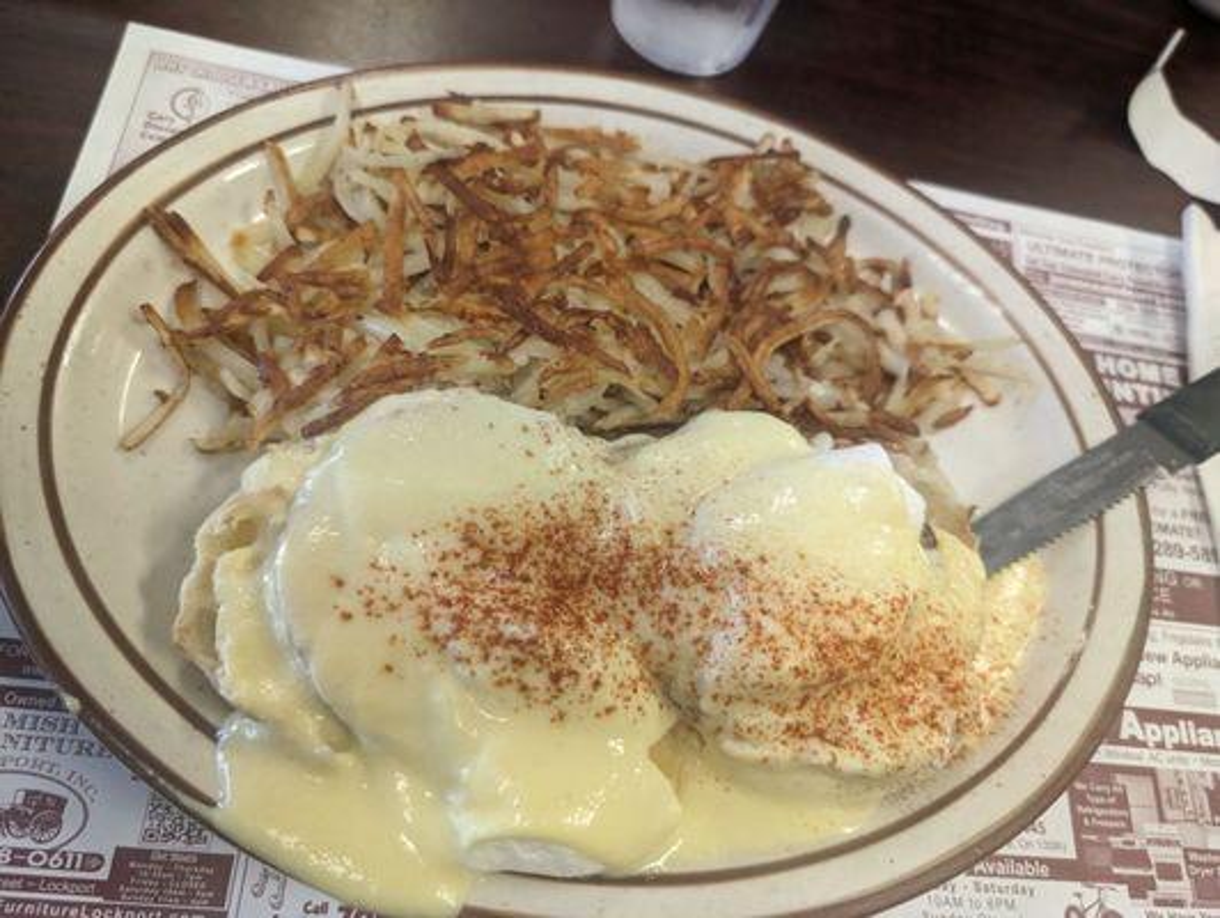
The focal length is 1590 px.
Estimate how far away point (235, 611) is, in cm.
32.5
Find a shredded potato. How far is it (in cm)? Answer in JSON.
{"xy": [556, 290], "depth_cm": 39.7}
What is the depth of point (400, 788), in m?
0.320
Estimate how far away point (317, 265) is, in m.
0.390
